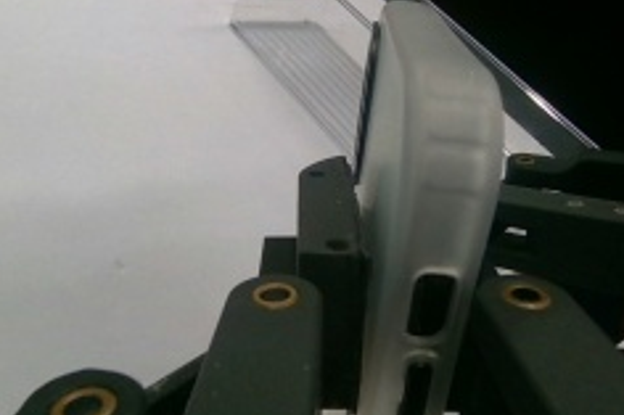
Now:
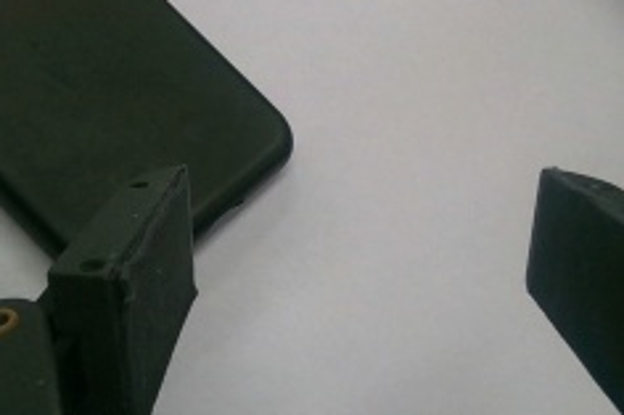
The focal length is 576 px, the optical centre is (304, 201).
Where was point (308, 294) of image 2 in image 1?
out of view
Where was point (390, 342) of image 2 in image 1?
out of view
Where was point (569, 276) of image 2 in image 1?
on the gripper
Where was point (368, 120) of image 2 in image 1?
out of view
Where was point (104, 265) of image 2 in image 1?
on the gripper
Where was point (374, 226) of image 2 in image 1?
out of view
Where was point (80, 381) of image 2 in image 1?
on the gripper
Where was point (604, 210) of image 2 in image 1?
on the gripper
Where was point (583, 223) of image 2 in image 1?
on the gripper
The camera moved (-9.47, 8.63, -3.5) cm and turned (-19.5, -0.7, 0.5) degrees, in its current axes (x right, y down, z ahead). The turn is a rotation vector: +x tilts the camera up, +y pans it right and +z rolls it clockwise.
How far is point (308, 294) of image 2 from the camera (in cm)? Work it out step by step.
Same point in image 1: out of view, so can't triangulate
Estimated depth ~ 16.5 cm
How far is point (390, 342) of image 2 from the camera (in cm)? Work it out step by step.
Same point in image 1: out of view, so can't triangulate
Estimated depth ~ 16.9 cm
